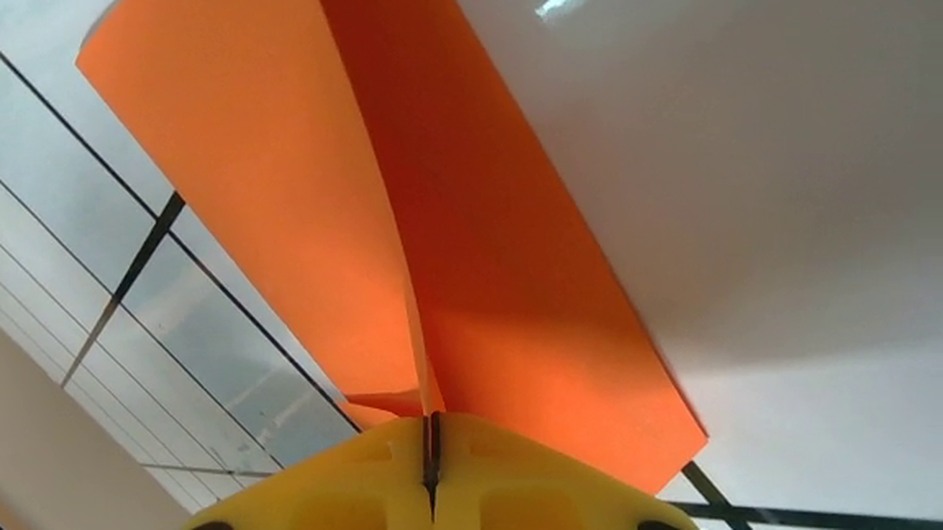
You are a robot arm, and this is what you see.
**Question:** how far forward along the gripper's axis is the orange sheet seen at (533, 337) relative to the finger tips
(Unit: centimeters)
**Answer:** I'd say 1.1 centimeters.

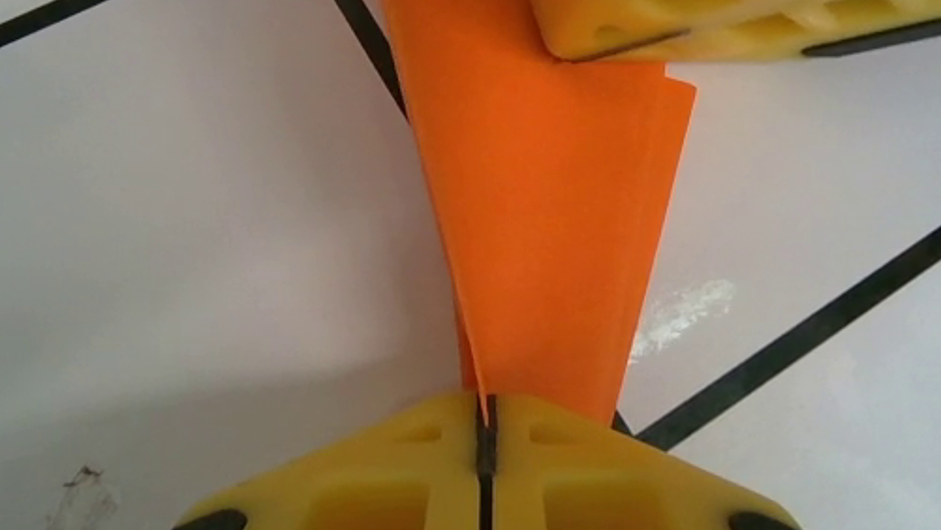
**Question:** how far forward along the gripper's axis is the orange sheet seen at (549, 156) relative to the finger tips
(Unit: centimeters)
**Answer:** I'd say 3.0 centimeters.

